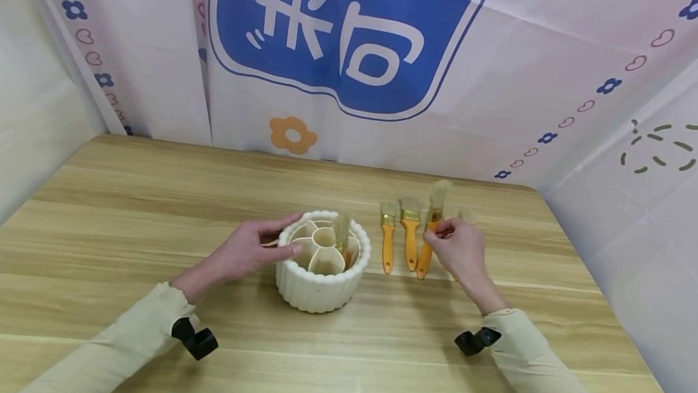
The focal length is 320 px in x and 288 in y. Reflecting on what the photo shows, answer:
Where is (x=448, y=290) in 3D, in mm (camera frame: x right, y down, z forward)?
(163, 171, 538)

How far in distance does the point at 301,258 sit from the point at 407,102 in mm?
353

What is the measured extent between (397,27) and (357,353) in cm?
51.5

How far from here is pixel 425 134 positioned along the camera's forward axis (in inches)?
25.27

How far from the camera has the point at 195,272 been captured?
348 mm

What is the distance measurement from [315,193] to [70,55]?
0.494 m

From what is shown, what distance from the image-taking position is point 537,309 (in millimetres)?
552

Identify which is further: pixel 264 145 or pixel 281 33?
pixel 264 145

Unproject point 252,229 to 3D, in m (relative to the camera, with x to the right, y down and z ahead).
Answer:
(-0.120, 0.045, 0.400)

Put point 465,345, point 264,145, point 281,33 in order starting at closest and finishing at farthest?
point 465,345, point 281,33, point 264,145

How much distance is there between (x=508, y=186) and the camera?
2.567 feet

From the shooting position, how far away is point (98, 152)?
61.9cm

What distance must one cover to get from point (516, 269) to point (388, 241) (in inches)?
9.51

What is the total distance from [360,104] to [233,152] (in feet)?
0.989

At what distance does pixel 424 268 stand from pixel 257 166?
0.392 metres

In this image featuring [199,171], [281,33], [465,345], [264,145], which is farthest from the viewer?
[264,145]

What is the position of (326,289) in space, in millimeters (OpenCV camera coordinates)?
(-28, 128, 404)

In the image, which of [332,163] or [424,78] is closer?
[424,78]

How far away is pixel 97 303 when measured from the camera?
1.388 ft

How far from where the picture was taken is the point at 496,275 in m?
0.590

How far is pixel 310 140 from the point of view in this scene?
2.213ft

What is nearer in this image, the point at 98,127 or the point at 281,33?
the point at 281,33

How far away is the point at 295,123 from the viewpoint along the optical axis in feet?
2.109
